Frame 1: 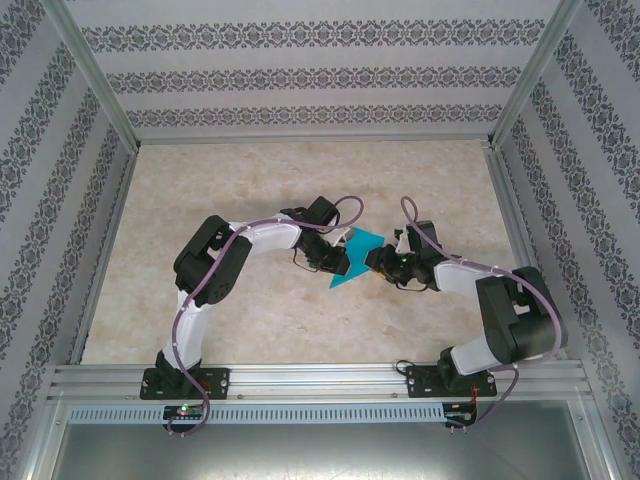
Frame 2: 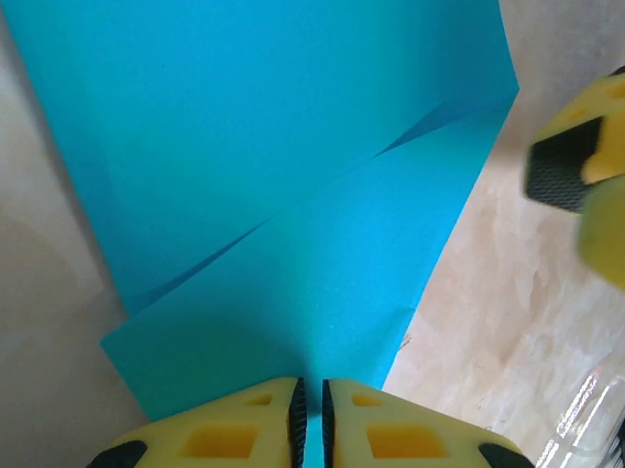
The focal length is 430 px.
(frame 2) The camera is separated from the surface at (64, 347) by 6 centimeters.
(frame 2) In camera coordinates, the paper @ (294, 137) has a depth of 8 centimeters.
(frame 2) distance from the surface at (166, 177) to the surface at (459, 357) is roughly 10 centimeters
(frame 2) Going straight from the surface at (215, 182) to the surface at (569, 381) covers 19 centimeters.
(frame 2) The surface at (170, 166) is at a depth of 7 centimeters.
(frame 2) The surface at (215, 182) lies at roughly 7 centimeters from the camera.
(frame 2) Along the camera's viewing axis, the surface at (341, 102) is 8 centimeters out.
